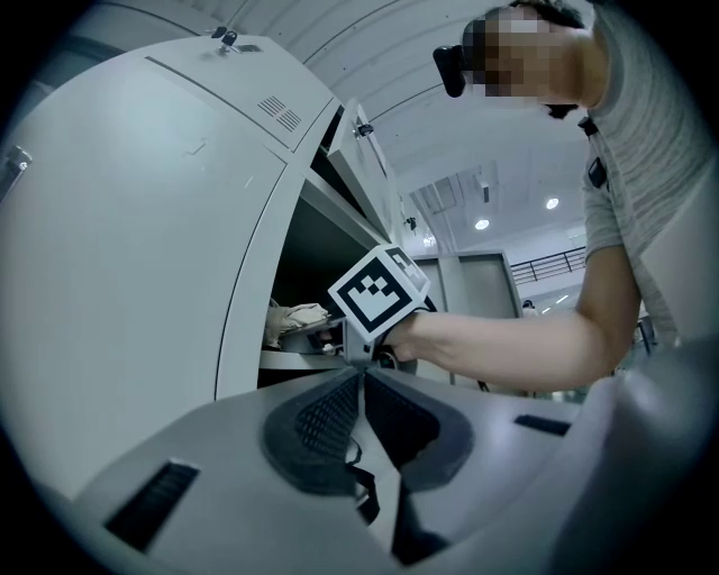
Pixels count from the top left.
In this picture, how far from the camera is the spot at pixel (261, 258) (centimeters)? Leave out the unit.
11.6
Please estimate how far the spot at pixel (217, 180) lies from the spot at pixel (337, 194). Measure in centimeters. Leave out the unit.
16.1
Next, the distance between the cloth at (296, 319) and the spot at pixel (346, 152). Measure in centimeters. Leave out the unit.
22.8
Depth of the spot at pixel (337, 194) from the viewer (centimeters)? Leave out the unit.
22.5
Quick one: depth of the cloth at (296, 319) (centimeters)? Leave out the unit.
19.8
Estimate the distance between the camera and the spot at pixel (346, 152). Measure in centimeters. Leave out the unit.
18.9
